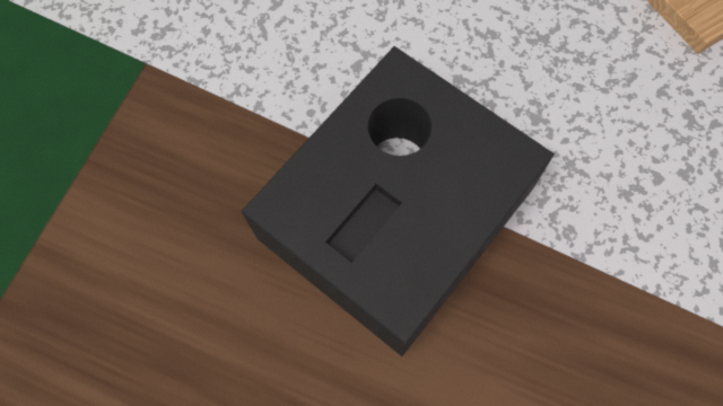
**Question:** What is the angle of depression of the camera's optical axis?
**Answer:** 70°

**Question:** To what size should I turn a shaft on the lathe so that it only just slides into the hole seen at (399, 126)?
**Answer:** 2.5 centimetres

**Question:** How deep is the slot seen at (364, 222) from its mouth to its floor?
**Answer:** 0.6 centimetres

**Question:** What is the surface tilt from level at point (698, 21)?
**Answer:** 1°

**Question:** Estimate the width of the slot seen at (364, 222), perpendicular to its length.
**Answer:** 1.3 centimetres

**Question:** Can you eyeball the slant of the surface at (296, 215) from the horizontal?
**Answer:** 0°

